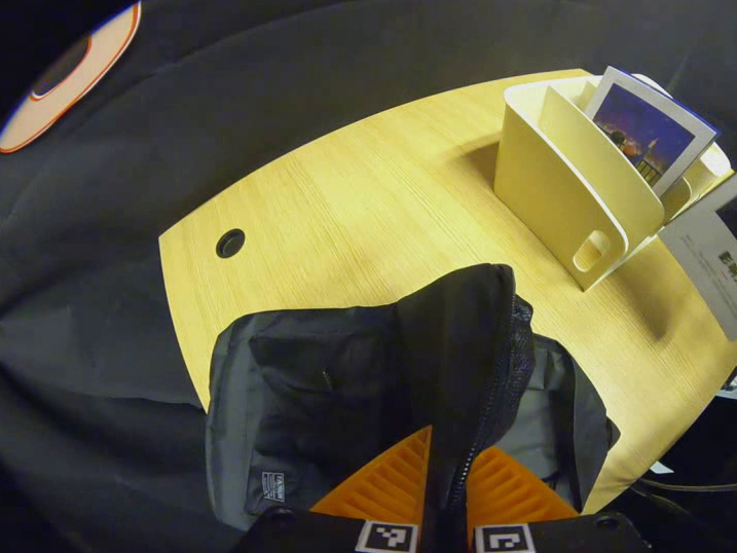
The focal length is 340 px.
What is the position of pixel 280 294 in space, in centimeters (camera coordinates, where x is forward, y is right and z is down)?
(45.3, -12.6, 2.6)

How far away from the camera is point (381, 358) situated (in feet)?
1.121

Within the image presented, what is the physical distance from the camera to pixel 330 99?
499 mm

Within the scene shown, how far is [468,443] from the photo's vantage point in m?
0.103

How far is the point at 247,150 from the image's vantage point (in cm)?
52.0

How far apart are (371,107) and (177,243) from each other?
0.465 meters

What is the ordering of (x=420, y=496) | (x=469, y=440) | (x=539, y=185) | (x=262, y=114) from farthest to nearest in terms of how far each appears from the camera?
(x=262, y=114)
(x=539, y=185)
(x=469, y=440)
(x=420, y=496)

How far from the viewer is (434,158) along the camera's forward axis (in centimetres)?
51.3

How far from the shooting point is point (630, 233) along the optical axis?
0.997 ft

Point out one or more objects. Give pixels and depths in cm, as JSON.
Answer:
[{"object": "wooden table", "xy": [363, 209], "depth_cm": 49.0}, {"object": "dark schoolbag", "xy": [322, 394], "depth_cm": 33.1}, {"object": "cream bookshelf", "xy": [558, 188], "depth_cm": 30.1}]

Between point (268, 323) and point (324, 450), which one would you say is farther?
point (268, 323)

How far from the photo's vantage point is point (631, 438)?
0.258 m

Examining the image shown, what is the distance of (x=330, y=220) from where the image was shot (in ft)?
1.617

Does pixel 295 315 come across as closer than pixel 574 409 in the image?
No

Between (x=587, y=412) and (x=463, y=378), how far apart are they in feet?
0.821

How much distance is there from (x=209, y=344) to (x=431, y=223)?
38.2 centimetres

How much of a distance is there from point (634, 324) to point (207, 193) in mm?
745

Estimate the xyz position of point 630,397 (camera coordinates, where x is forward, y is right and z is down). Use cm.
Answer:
(28.2, 31.7, 16.7)
